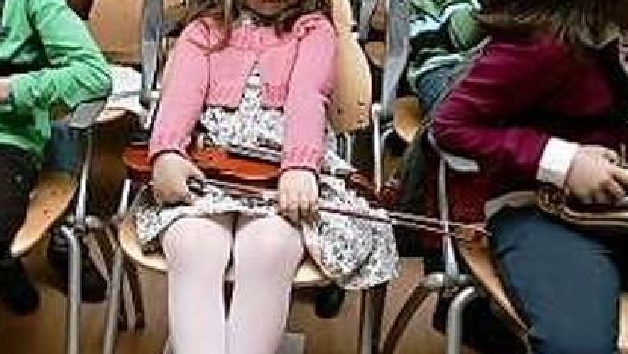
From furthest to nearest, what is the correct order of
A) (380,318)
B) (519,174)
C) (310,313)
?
(310,313), (380,318), (519,174)

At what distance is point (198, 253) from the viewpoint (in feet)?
6.59

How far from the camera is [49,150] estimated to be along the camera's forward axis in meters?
2.46

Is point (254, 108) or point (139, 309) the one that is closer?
point (254, 108)

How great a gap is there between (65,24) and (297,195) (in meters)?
0.61

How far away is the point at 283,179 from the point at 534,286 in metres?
0.49

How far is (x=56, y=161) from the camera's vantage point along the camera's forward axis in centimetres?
251

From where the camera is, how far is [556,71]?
1.92 metres

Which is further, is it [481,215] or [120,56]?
[120,56]

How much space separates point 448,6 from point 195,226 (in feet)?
3.60

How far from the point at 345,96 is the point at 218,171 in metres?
0.38

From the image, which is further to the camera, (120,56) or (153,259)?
(120,56)

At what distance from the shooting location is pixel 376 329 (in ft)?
7.24

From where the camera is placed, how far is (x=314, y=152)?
6.93ft

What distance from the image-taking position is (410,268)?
3105 mm

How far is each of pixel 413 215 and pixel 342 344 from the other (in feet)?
2.05

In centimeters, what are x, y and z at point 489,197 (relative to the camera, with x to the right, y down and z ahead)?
(31, 3, 209)

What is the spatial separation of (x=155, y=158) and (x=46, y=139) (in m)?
0.35

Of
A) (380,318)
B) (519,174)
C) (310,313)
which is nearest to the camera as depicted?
(519,174)

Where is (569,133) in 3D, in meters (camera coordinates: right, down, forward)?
(0.43, -0.07, 1.98)

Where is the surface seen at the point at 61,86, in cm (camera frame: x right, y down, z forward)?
(-49, -17, 217)

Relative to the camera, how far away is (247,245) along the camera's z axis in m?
2.02

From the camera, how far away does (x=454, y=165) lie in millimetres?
1983
